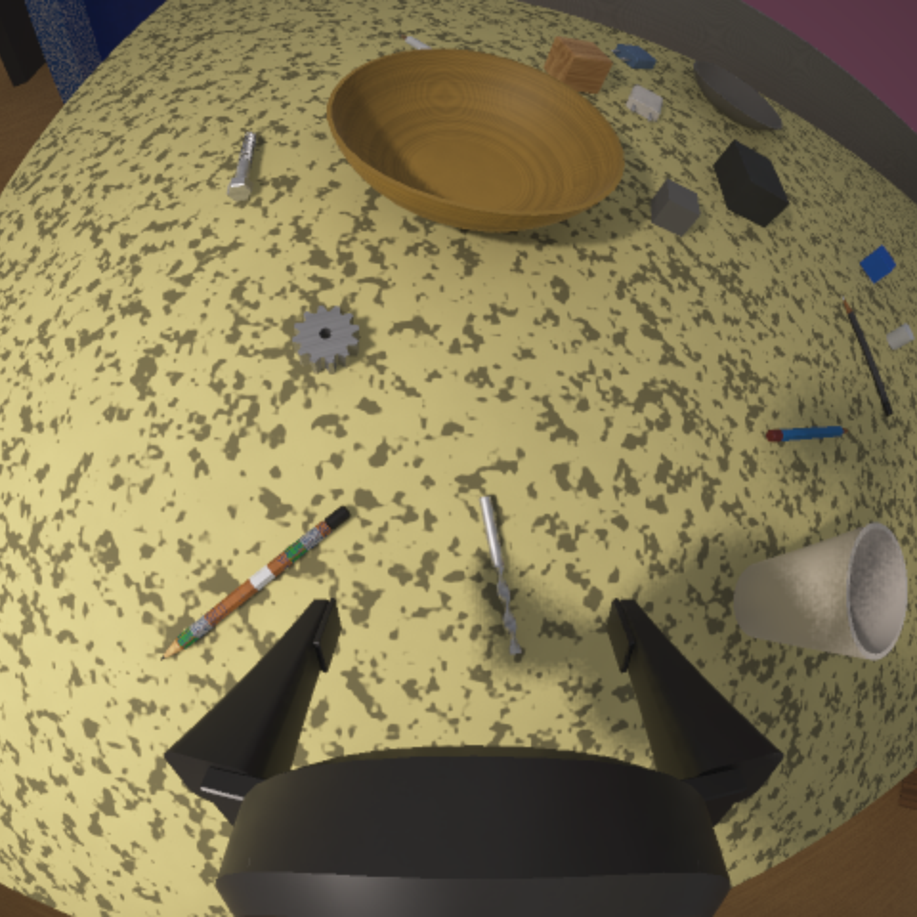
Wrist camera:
Q1. Where's the bowl @ [474, 140] relative to you, gripper frame, all three ways? A rough figure will do.
A1. right by 0 cm, then up by 20 cm, then forward by 27 cm

Q2. For alignment with the cup, is a left correction of the hand required?
A2. nope

Q3. From the wrist cam's point of view, where is the bolt relative to the gripper's aim, horizontally and vertically? A rough figure will do.
A3. left by 15 cm, then up by 16 cm

Q4. What's the spacing between the jaw tips and the pencil @ [805, 434]? A rough figure will do.
A4. 30 cm

Q5. find the forward offset of the cup from the fingertips along the approach axis
A rough figure will do.
A5. 4 cm

Q6. How far ahead of your fingertips is the drill bit, counting only the way the gripper faces? A rough figure will do.
A6. 8 cm

